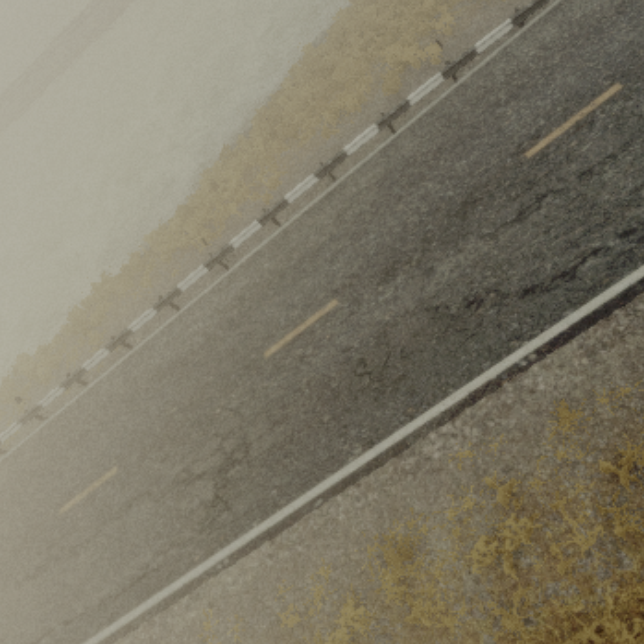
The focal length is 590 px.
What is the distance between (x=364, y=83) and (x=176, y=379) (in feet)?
33.9

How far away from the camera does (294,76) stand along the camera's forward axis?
2050cm

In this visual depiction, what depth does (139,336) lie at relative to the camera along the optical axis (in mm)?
18148

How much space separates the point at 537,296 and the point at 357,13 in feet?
41.7

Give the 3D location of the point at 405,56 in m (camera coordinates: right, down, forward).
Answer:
(2.27, -7.51, 16.40)

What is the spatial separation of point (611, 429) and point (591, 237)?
3.56 m

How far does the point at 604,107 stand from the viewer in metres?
12.5

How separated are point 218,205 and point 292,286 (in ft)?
15.7

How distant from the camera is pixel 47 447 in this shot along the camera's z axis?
17.8m

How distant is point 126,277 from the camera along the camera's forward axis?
1972 cm

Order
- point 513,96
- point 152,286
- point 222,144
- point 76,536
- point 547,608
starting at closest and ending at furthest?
point 547,608
point 513,96
point 76,536
point 152,286
point 222,144

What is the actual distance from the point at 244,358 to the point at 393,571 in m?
6.13

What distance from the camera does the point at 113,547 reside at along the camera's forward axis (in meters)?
14.4

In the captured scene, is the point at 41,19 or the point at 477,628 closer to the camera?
the point at 477,628

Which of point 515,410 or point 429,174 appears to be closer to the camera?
point 515,410

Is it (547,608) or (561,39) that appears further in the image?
(561,39)

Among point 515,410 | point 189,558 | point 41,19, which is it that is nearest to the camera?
point 515,410

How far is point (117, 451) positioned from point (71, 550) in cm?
265

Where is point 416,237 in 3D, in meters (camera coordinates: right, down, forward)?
(2.07, -1.98, 13.64)

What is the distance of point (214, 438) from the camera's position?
14.2m

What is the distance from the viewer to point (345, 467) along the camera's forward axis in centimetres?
1211

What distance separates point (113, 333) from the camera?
751 inches
